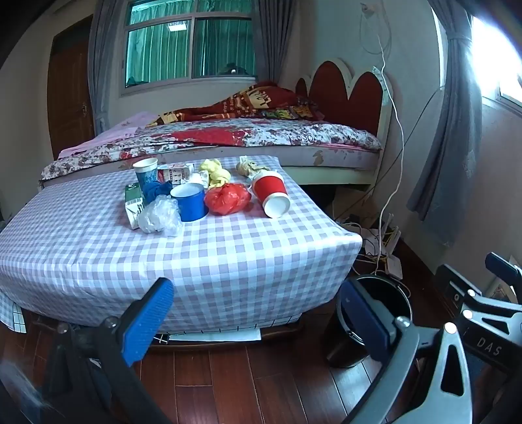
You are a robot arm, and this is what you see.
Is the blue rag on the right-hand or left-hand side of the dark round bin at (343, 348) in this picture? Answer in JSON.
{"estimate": "left"}

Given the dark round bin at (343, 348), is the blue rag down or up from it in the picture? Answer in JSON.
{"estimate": "up"}

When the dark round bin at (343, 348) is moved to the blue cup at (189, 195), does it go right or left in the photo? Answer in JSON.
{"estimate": "left"}

